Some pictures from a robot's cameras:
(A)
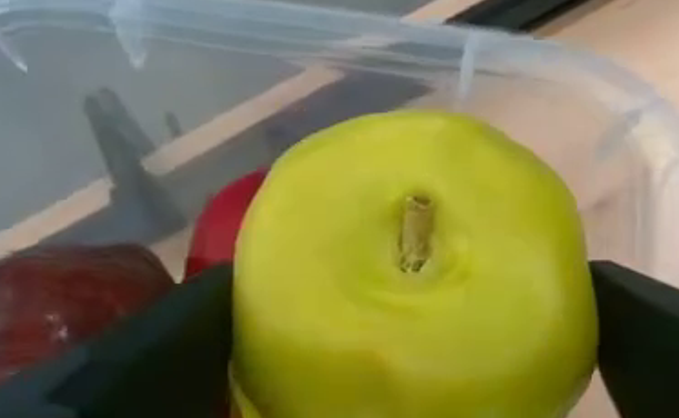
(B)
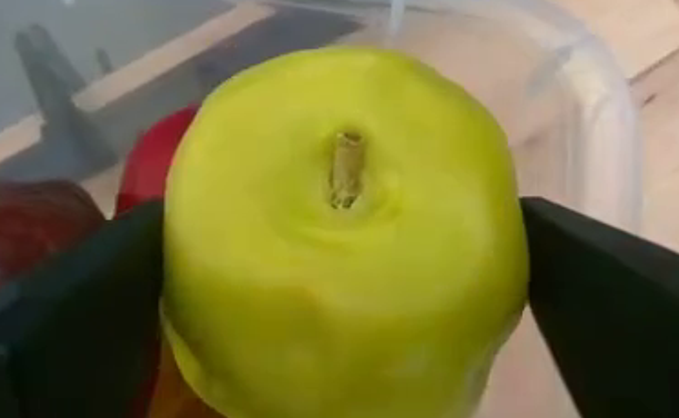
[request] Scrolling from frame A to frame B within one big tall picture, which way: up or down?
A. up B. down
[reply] B
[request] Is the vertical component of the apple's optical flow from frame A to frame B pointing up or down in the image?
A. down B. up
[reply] B
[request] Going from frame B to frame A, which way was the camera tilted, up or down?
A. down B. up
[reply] B
